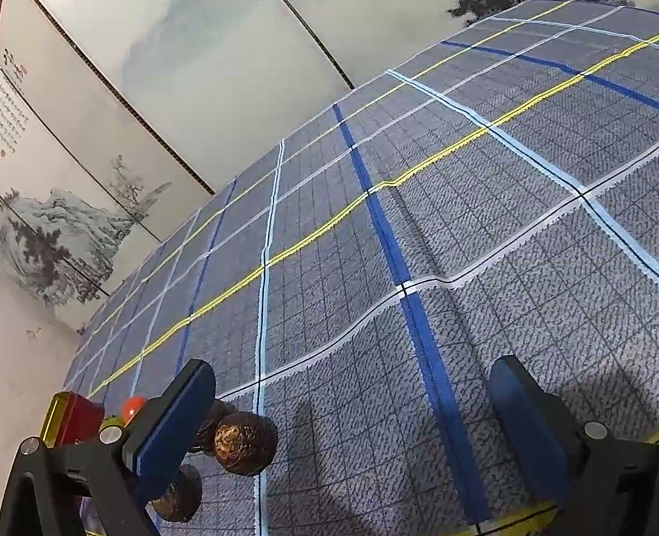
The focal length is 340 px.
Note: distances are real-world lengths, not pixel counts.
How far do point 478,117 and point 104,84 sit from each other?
975 mm

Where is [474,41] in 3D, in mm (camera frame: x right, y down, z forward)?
(195, -315, 358)

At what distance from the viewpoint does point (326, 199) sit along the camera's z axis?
28.6 centimetres

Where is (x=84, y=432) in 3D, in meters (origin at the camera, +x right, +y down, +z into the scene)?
(-0.300, 0.196, 0.291)

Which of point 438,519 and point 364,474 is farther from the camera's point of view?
point 364,474

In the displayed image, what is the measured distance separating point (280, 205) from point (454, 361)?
0.874ft

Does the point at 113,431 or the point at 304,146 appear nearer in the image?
the point at 113,431

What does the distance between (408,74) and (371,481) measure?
46.2 centimetres

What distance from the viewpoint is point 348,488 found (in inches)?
4.57

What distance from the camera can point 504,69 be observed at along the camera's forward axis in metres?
0.254

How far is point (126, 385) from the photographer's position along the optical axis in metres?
0.329

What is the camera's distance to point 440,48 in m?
0.410

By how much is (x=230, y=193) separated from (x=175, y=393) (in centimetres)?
48.5

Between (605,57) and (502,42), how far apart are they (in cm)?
16.5

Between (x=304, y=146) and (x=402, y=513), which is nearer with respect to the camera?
(x=402, y=513)

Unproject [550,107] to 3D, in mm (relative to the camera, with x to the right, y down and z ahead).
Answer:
(154, -114, 180)

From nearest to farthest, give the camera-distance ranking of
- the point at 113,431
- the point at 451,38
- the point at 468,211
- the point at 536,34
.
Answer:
the point at 113,431 < the point at 468,211 < the point at 536,34 < the point at 451,38

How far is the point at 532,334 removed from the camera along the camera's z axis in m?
0.110

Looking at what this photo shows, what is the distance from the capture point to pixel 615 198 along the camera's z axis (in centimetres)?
11.4

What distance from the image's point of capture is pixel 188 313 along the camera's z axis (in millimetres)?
327

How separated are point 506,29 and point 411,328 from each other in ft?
1.474

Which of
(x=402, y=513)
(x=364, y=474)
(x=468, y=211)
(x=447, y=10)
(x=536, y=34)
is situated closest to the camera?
(x=402, y=513)

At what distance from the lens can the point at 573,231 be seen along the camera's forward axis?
122 mm
